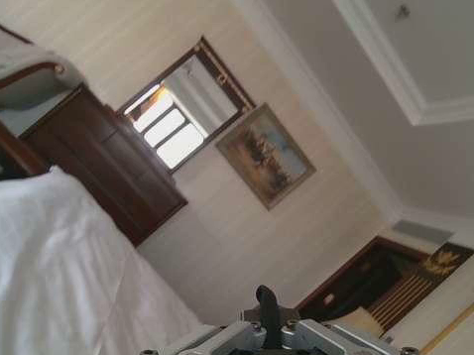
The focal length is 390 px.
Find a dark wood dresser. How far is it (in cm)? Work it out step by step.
Position in the image: (81, 137)
Opposite edges: (52, 109), (164, 221)
Size in the image = √((164 − 52)² + (221 − 109)²) = 158 px
Actual size ≈ 113.8 cm
Distance from the camera = focal length × actual size / size in the image = 390 × 113.8 / 158 = 280.9 cm
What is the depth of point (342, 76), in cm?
318.2
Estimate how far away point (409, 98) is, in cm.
276.1
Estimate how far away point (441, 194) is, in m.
3.250
